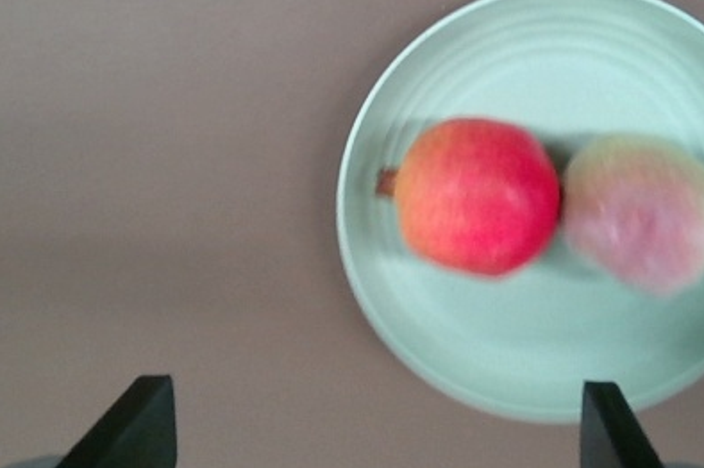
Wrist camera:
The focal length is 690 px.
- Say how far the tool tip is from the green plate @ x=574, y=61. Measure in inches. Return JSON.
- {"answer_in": 9.2}
